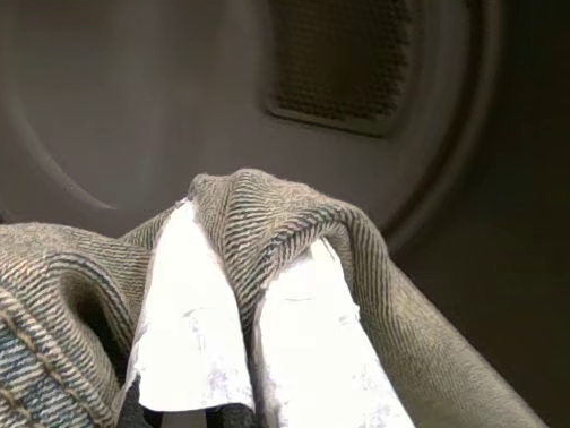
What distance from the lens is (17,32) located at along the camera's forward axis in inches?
32.27

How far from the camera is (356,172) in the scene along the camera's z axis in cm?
87.4

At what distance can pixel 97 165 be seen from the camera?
88.6cm

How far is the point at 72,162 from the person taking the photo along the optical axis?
2.890 feet

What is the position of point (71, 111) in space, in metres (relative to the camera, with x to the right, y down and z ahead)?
(-0.255, -0.123, 0.864)

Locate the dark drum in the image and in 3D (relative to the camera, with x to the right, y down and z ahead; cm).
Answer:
(147, 56), at (-16.1, -18.4, 85.3)

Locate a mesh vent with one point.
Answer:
(342, 23)

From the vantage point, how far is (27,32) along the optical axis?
0.824 metres

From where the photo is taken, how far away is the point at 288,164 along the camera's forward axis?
2.864 feet

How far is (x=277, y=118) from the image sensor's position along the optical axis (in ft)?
2.856

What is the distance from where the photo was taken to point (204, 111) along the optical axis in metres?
0.873
